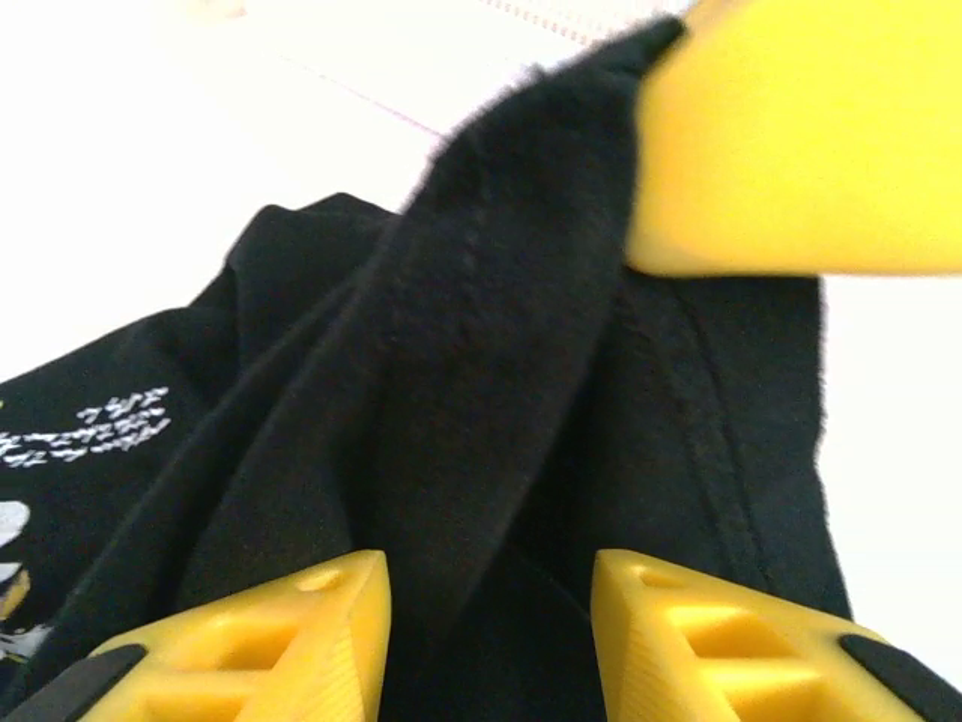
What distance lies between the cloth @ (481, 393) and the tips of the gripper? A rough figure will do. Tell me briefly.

The distance from the fingertips to the cloth @ (481, 393) is 0.04 metres.

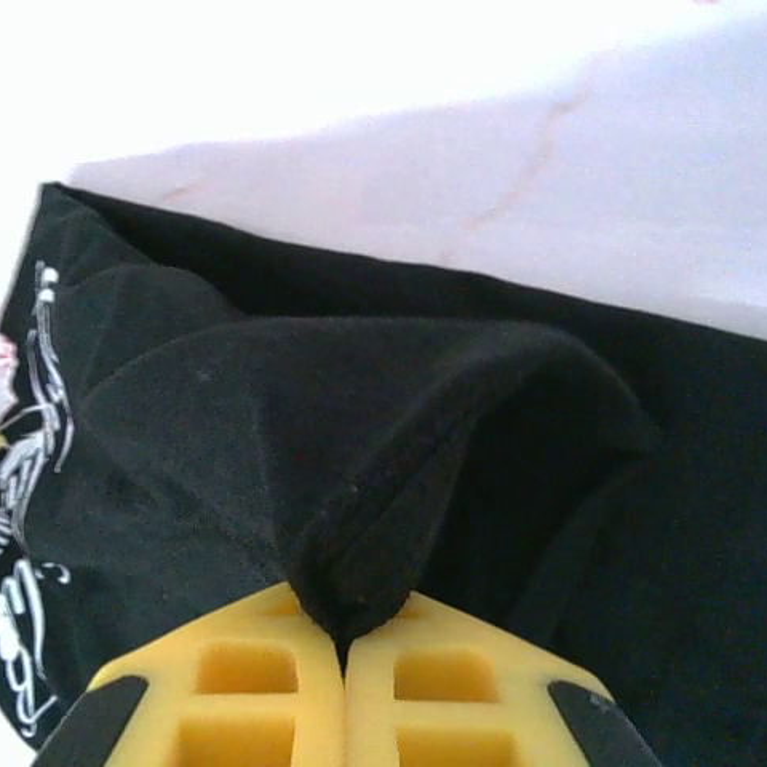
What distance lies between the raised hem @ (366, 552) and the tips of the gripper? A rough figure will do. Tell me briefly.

The distance from the fingertips to the raised hem @ (366, 552) is 0.02 metres.

